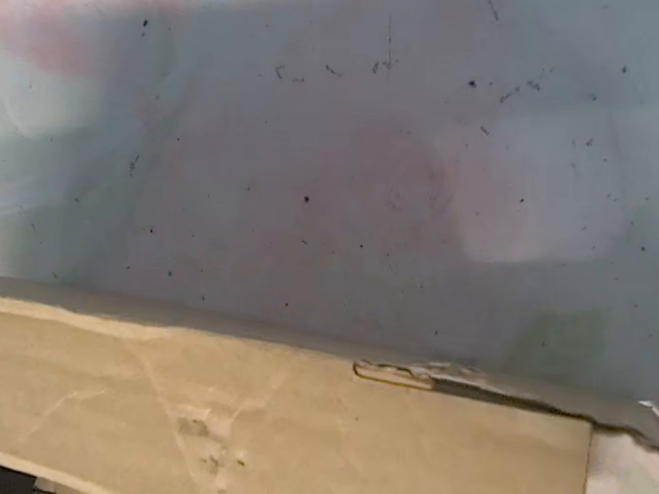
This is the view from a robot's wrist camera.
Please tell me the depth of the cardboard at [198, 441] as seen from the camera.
15.5 centimetres
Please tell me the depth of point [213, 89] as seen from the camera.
35.5 centimetres
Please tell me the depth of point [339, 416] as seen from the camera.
14.1 centimetres
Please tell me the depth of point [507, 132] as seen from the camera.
28.3 centimetres
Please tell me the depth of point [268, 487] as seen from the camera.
14.6 centimetres
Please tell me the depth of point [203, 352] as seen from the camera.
15.8 centimetres
